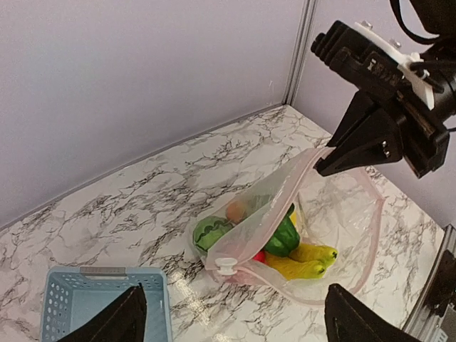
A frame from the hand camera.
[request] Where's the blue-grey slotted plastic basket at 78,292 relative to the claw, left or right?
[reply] Left
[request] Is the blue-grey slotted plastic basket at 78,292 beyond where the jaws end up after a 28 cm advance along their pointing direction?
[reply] Nope
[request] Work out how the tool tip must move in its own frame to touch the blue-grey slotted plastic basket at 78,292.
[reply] Left by 28.9 cm, down by 25.7 cm, forward by 16.5 cm
